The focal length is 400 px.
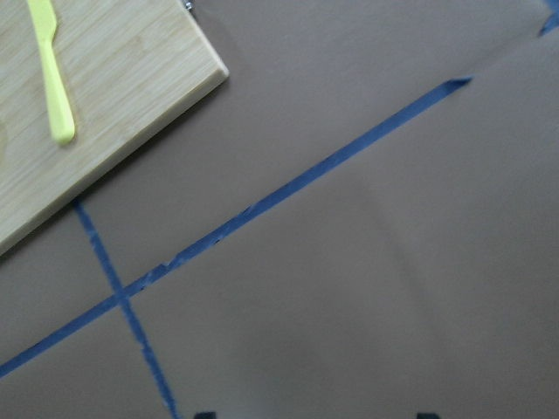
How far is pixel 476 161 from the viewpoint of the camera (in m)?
0.289

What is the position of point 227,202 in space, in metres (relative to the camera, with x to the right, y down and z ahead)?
(-0.043, -0.005, 0.328)

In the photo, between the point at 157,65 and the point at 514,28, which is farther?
the point at 157,65

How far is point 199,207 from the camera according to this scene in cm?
33.3

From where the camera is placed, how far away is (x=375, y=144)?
0.306 metres

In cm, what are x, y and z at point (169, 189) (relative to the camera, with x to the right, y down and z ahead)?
(-9.4, -1.5, 34.1)

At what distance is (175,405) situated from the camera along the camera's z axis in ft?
1.066

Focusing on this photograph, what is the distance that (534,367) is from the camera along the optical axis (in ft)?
0.889

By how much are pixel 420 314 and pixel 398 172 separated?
0.104 m

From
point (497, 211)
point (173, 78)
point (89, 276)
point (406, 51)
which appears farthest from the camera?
point (89, 276)

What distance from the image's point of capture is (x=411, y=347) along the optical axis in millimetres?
289

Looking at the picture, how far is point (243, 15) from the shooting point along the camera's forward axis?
0.339 meters

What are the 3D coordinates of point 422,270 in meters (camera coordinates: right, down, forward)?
(0.102, 0.045, 0.292)

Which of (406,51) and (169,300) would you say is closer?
(406,51)

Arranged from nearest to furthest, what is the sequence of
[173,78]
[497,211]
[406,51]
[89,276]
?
[497,211] → [406,51] → [173,78] → [89,276]

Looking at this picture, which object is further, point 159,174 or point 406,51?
point 159,174

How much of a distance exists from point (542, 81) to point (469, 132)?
0.196 ft

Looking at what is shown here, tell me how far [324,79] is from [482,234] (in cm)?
16.5

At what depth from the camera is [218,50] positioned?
13.42 inches

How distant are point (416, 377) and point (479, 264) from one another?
0.302 ft

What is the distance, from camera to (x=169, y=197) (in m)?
0.340

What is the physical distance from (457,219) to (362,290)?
0.085m
